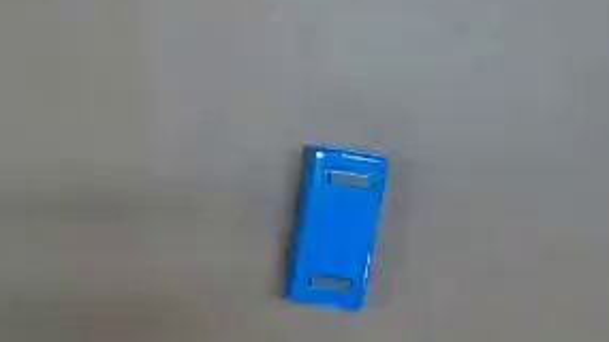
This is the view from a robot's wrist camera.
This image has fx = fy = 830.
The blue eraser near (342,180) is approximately 55 mm in width.
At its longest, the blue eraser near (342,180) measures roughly 107 mm.
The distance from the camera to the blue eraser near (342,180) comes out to 556 mm.
